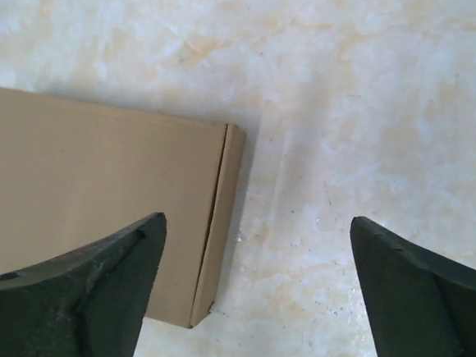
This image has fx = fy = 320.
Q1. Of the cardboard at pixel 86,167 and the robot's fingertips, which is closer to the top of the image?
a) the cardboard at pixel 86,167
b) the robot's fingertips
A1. a

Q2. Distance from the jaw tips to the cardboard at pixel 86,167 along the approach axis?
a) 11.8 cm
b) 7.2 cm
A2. a

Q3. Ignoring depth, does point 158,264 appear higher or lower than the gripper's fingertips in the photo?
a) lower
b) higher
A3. a

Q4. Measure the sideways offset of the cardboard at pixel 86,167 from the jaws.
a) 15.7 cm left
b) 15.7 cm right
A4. a

